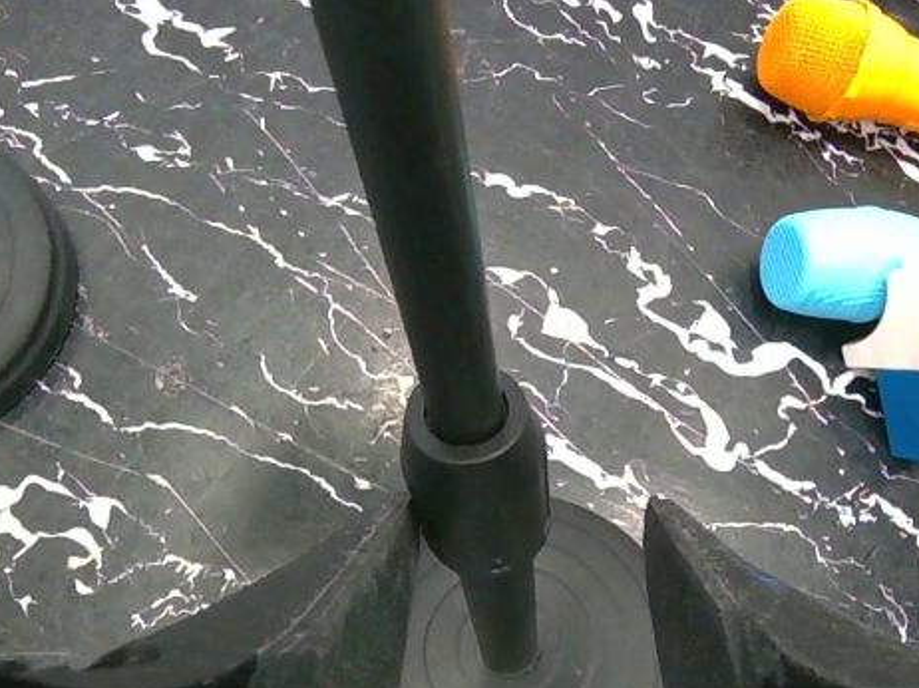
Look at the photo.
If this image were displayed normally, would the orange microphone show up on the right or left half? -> Right.
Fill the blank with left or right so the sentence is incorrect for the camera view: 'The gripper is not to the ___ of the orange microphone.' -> Left.
